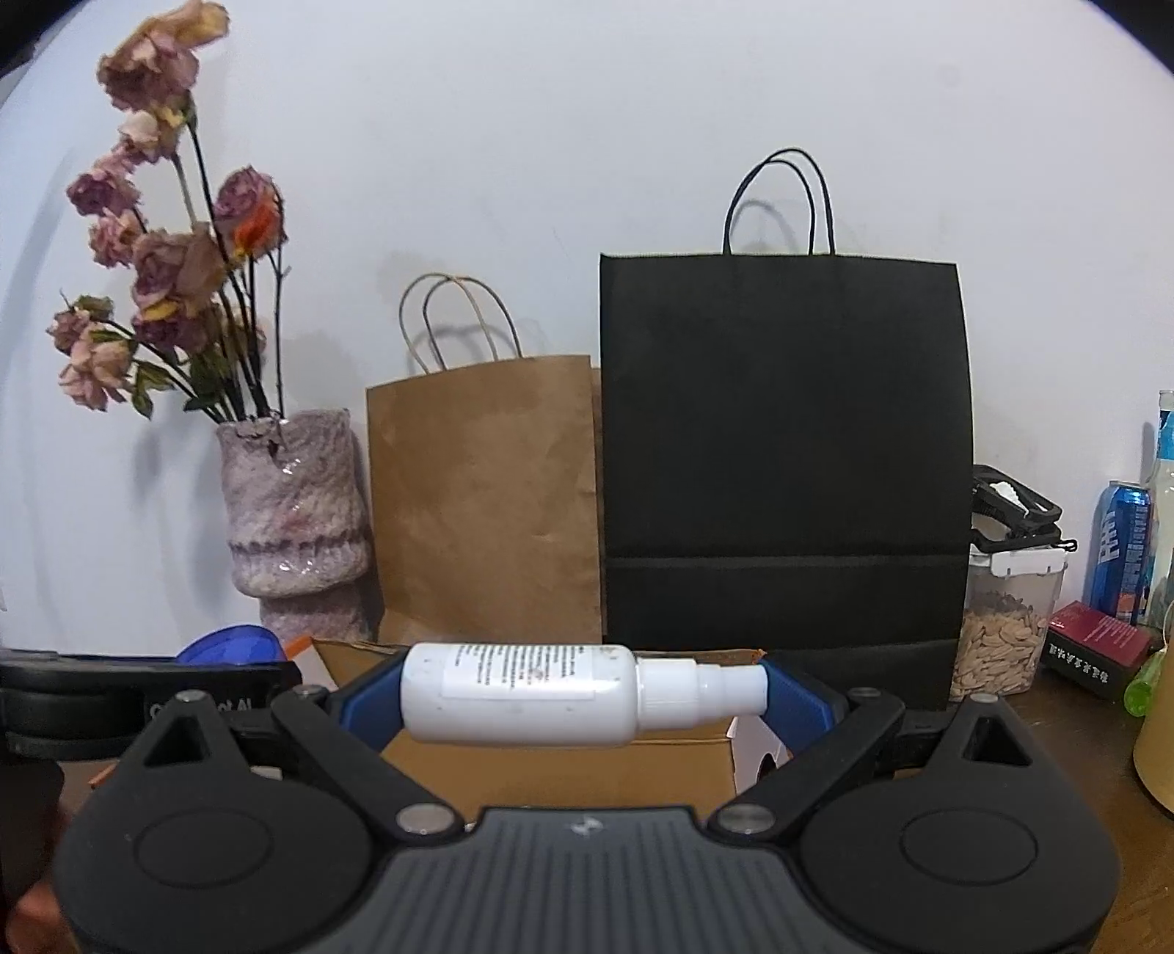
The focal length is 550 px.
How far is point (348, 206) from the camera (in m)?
0.440
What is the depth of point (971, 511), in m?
0.299
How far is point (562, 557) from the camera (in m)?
0.396
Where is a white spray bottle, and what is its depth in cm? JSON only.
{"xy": [529, 694], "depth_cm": 11.8}
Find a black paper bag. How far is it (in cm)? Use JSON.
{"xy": [786, 448], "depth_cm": 32.3}
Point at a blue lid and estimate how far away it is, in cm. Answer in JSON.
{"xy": [232, 646], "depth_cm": 19.9}
